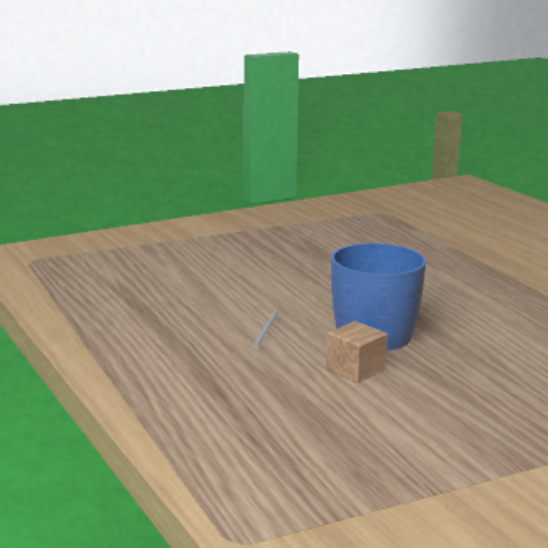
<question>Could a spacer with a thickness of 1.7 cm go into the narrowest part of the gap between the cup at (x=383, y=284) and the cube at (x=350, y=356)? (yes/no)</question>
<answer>no</answer>
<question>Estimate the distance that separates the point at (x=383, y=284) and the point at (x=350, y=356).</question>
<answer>6.6 cm</answer>
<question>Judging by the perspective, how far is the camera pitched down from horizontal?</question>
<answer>21°</answer>
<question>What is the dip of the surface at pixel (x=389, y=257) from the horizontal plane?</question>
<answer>88°</answer>
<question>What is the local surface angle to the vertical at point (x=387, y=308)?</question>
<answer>5°</answer>
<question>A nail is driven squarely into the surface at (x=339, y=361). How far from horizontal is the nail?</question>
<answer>0°</answer>
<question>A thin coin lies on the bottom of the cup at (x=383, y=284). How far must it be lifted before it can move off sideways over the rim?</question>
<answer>6.2 cm</answer>
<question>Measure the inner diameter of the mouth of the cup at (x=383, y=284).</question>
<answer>7.0 cm</answer>
